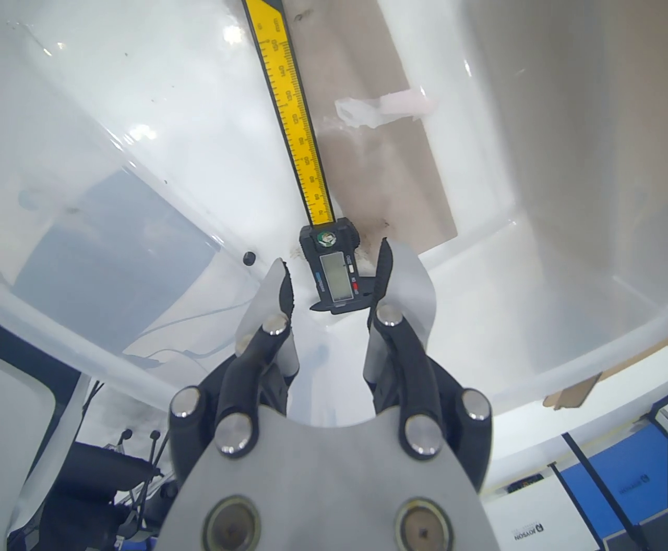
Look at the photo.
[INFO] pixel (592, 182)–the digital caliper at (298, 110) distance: 131 mm
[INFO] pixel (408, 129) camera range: 132 mm
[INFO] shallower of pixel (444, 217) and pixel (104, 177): Pixel (104, 177)
